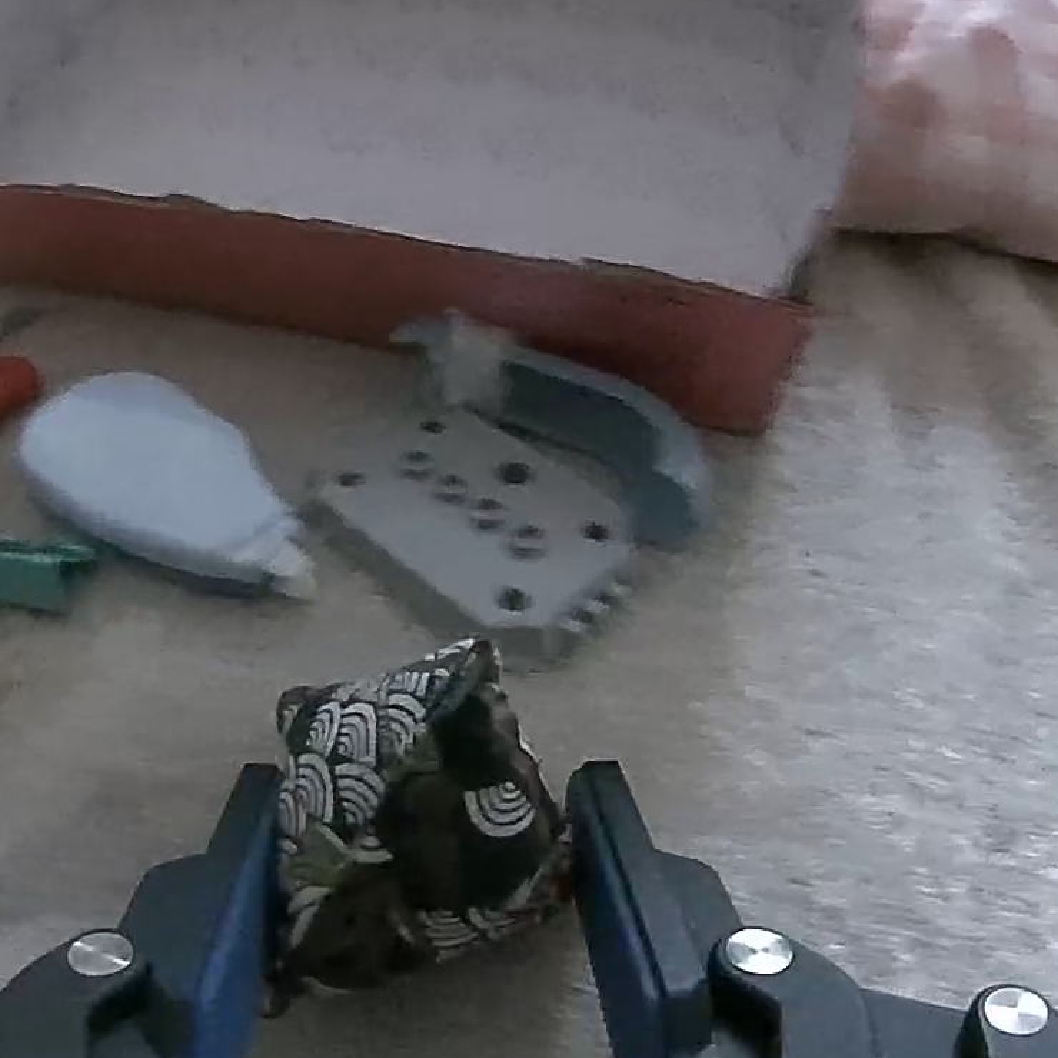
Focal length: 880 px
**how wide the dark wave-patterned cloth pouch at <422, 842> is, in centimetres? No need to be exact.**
Maybe 3 centimetres.

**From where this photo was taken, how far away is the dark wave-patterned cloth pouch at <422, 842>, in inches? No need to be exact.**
Close to 4 inches.

